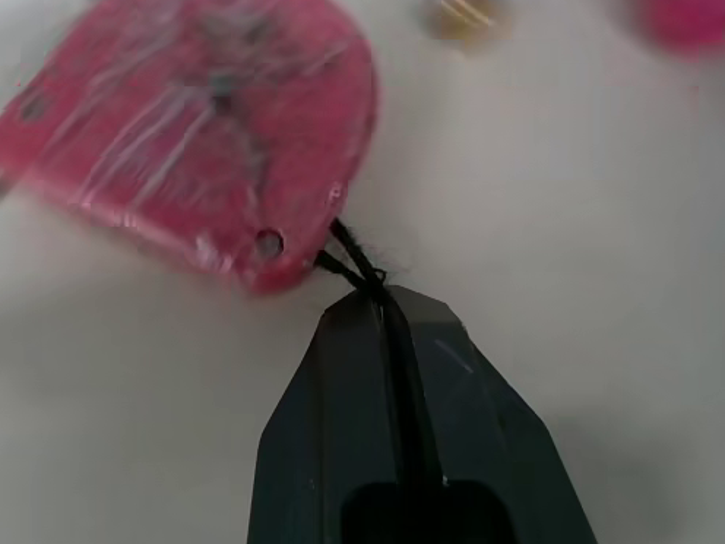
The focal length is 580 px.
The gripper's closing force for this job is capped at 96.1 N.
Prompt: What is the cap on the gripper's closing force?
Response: 96.1 N

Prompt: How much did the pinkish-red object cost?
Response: The photo can't tell us its price.

Prompt: What depth does the camera see the point near 184,119 at? Give it in metres.
Response: That's 0.083 metres.

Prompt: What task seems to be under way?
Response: The gripper seems to be reaching for or handling the pinkish-red object.

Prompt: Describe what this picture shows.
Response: A dark gripper with a black cord at its tip is next to a shiny pinkish-red object with a rounded end and small holes, on a pale surface with two blurry items, one gold-coloured and one bright pink, near the top edge.

